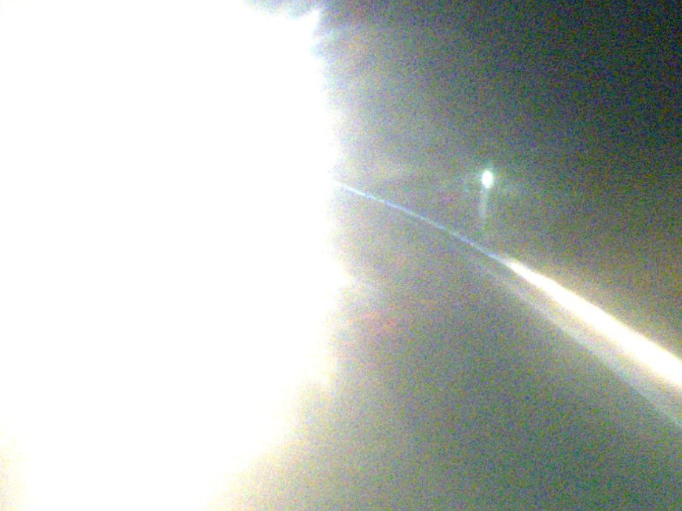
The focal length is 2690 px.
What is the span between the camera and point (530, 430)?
14.2 metres

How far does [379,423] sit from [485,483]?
264 centimetres

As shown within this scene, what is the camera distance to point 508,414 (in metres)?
15.0

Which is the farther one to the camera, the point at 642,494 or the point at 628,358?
the point at 628,358

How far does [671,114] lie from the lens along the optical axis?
5040 cm

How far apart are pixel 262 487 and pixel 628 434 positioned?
289 cm

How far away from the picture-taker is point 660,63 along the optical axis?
5048 cm

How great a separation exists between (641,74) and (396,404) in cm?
3974

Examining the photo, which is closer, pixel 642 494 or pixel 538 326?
pixel 642 494

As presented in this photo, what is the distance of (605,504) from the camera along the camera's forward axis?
450 inches

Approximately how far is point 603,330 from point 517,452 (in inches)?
341

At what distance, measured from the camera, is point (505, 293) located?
2574 centimetres

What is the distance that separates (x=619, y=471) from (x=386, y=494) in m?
1.48

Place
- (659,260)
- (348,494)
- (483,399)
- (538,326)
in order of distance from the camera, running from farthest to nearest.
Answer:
(659,260)
(538,326)
(483,399)
(348,494)

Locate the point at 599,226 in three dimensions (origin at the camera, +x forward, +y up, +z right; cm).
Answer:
(3810, 41, 366)

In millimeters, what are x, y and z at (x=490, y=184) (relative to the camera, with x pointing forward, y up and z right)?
(45254, 1196, 2513)

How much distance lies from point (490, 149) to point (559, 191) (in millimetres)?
1391

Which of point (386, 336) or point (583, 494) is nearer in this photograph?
point (583, 494)

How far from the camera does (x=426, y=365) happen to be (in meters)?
18.1

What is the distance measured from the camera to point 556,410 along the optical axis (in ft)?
49.5

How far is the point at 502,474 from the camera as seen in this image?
1244 centimetres

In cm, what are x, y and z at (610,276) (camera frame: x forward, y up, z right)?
(2682, -21, 269)

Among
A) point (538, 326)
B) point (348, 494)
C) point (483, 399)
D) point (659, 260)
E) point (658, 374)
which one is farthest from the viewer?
point (659, 260)
